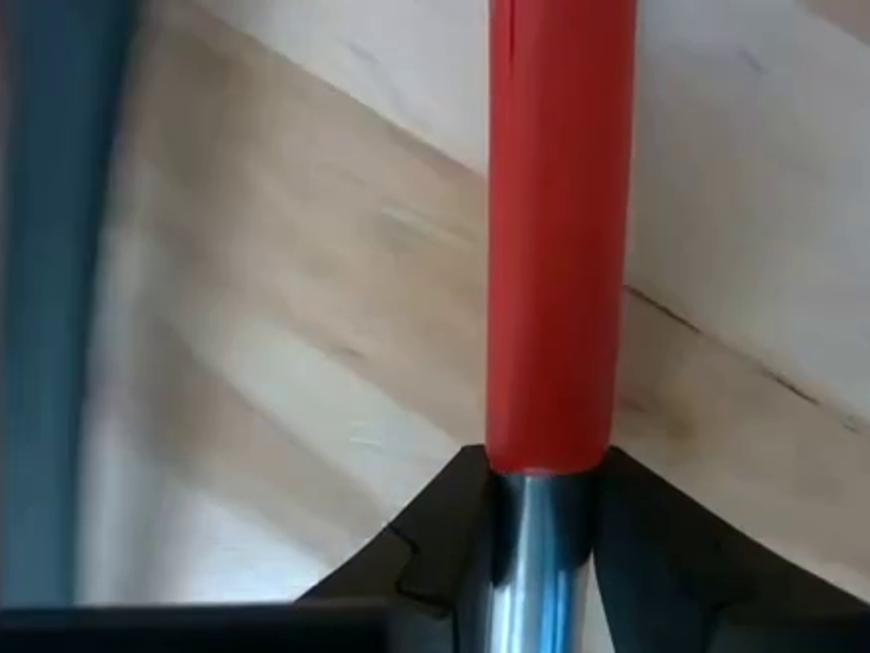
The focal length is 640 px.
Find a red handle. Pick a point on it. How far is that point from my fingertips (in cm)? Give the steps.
Where the fingertips would meet: pixel (541, 474), depth ≈ 11.0 cm
Red handle: pixel (562, 42), depth ≈ 8.2 cm
Ahead = object depth - fingertip depth = 8.2 - 11.0 = -2.8 cm
Right of the fingertips ≈ 0.0 cm
Down from the fingertips ≈ -6.0 cm
Total distance = √(ahead² + right² + down²) = √((-2.8)² + 0.0² + (-6.0)²) = 6.6 cm
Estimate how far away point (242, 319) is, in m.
0.123
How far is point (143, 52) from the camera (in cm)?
11.2
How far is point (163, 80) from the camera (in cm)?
11.3
